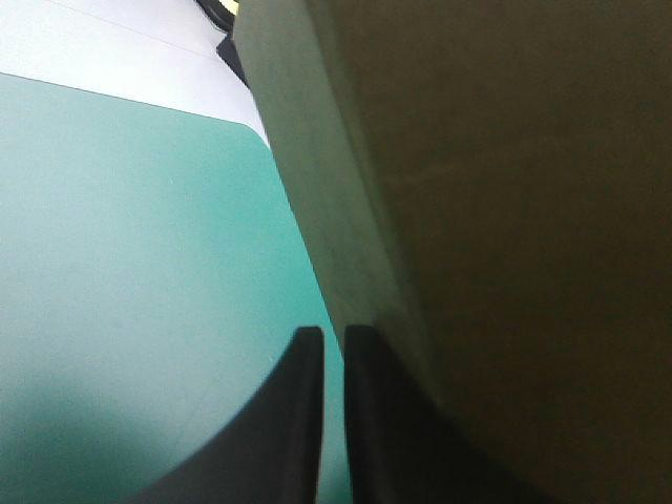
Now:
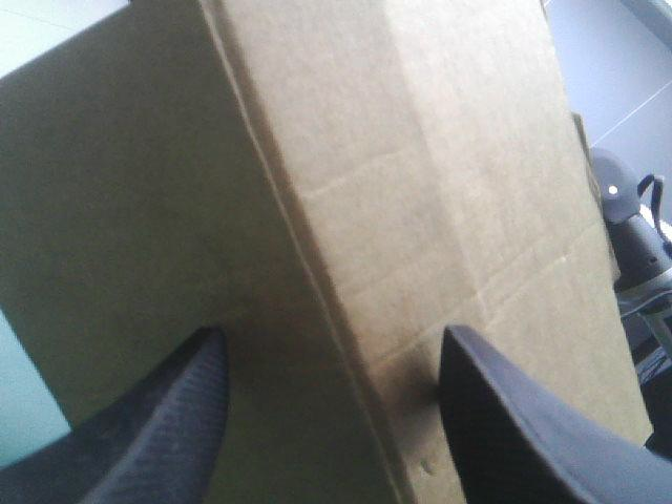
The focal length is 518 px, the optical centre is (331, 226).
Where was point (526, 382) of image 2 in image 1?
on the gripper
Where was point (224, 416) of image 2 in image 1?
on the gripper
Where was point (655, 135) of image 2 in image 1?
out of view
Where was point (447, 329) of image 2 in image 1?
on the gripper
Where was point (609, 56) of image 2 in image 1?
out of view
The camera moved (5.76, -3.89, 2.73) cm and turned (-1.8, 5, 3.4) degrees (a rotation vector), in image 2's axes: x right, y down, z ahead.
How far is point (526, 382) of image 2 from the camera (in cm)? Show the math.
Match in image 1: it moves with the camera, so can't triangulate
Estimated depth ≈ 9.0 cm
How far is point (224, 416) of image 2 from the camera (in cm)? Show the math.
Match in image 1: it moves with the camera, so can't triangulate
Estimated depth ≈ 11.4 cm
